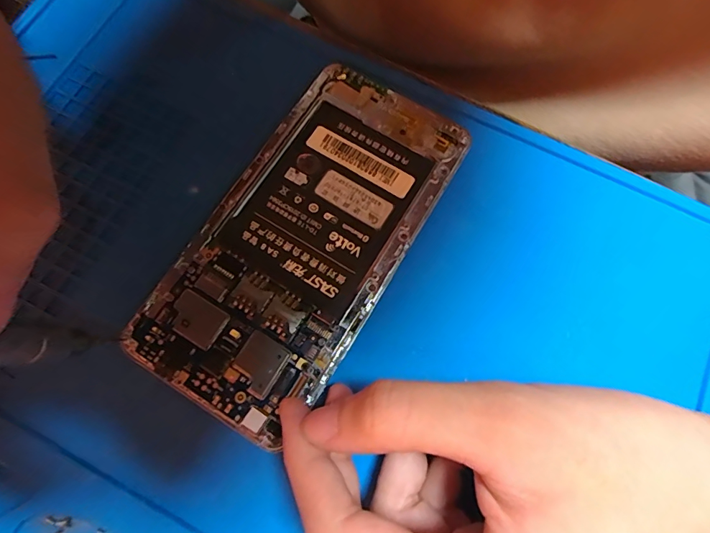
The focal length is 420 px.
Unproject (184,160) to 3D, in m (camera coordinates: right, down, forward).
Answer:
(-0.070, -0.044, 0.172)

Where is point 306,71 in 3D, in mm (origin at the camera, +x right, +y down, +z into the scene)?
(-21, -85, 183)

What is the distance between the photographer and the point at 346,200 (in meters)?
0.16

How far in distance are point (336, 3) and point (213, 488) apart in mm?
283

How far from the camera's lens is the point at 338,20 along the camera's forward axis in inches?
11.23

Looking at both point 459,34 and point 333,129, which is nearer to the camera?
point 333,129

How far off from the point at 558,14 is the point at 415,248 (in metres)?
0.15

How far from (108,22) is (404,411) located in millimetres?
209

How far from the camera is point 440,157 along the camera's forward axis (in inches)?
6.56

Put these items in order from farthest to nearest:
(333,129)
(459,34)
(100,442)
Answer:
(459,34), (333,129), (100,442)

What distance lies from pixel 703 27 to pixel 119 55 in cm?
25.9

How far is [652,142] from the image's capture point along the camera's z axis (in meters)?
0.20

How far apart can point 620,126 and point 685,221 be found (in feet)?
0.23

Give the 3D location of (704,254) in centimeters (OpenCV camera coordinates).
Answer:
(13.8, -0.5, 16.6)

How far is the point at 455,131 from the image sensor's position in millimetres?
173

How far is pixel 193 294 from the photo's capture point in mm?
150

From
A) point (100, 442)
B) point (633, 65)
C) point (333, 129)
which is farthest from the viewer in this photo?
point (633, 65)

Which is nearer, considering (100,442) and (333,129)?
(100,442)

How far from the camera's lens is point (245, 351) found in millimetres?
145

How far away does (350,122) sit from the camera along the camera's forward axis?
17.2 cm

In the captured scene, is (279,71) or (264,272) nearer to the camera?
(264,272)

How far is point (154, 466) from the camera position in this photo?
0.14 m

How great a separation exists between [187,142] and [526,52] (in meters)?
0.19
